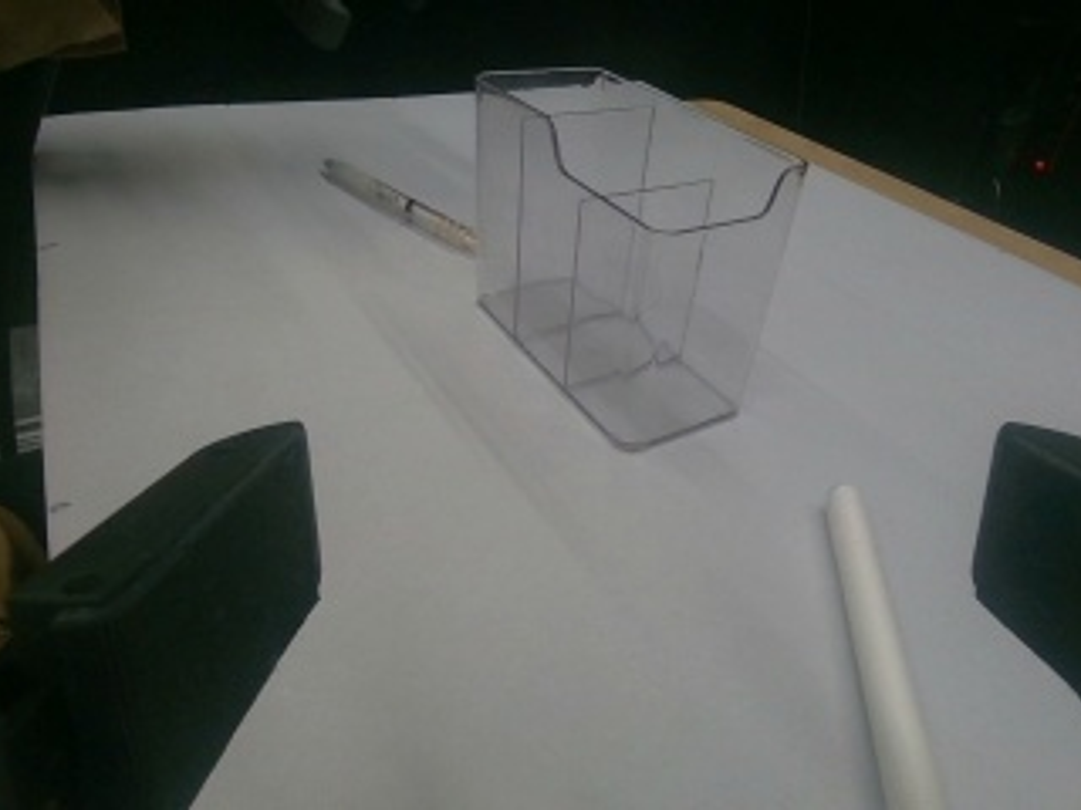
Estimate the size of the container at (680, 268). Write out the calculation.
Actual size ≈ 12.4 cm
Opposite edges: (567, 393), (652, 90)
Apparent size = √((652 - 567)² + (393 - 90)²) = 315 px
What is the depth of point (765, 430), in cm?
28.8
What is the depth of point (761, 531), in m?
0.244
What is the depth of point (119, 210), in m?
0.387
